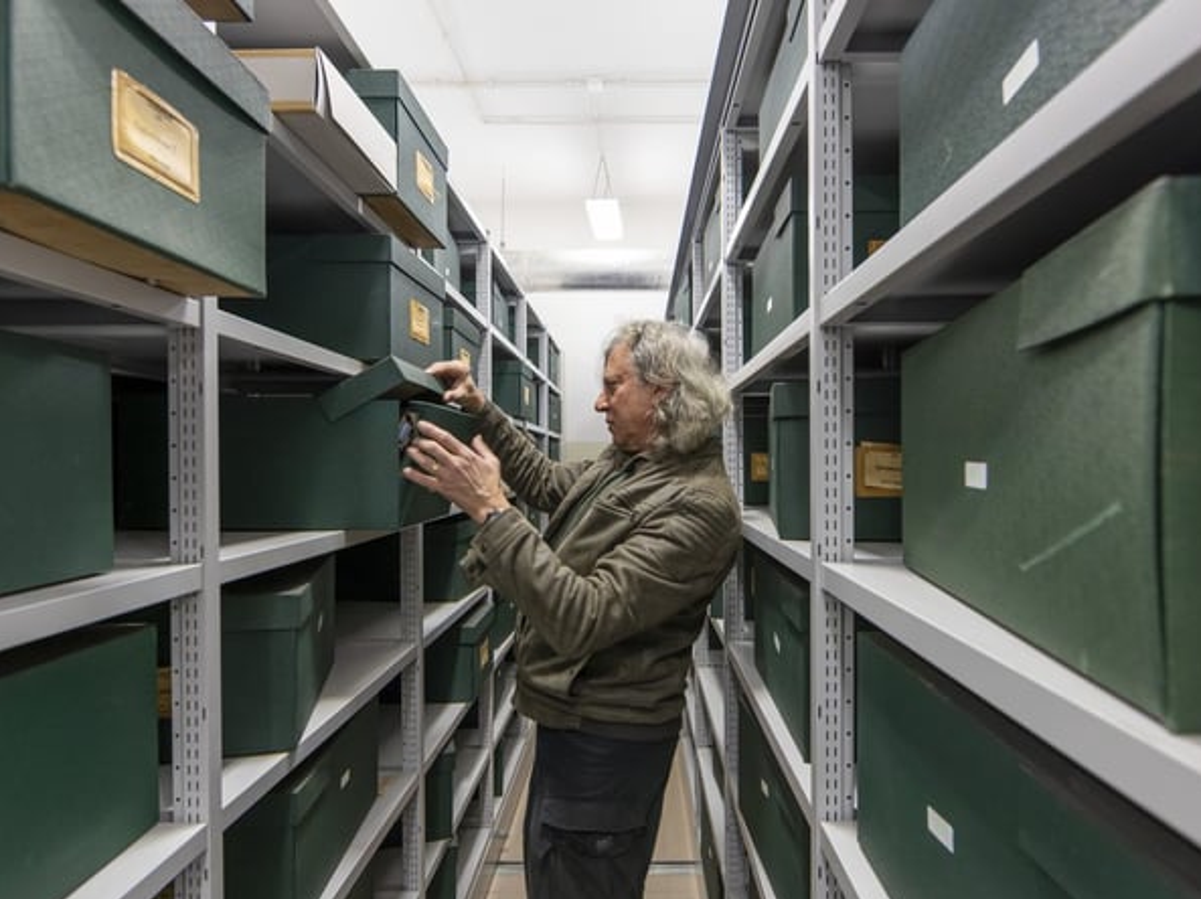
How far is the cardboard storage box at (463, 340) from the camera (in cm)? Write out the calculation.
Opposite edges: (447, 302), (474, 369)
Real size ≈ 20.8 cm
Size in the image = sqrt((474 - 447)^2 + (369 - 302)^2) = 72 px
Focal length ≈ 930 px
Depth = focal length * real size / size in the image = 930 * 20.8 / 72 = 268.7 cm
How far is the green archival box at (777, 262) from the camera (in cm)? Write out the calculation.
Opposite edges: (802, 171), (752, 354)
Real size ≈ 34.2 cm
Size in the image = sqrt((802 - 752)^2 + (354 - 171)^2) = 190 px
Depth = focal length * real size / size in the image = 930 * 34.2 / 190 = 167.4 cm
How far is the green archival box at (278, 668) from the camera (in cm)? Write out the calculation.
Opposite edges: (283, 567), (283, 752)
Real size ≈ 26.9 cm
Size in the image = 752 - 567 = 185 px
Depth = focal length * real size / size in the image = 930 * 26.9 / 185 = 135.2 cm
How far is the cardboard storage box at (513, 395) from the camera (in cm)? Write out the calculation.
Opposite edges: (515, 359), (515, 419)
Real size ≈ 26.4 cm
Size in the image = 419 - 359 = 60 px
Depth = focal length * real size / size in the image = 930 * 26.4 / 60 = 409.2 cm
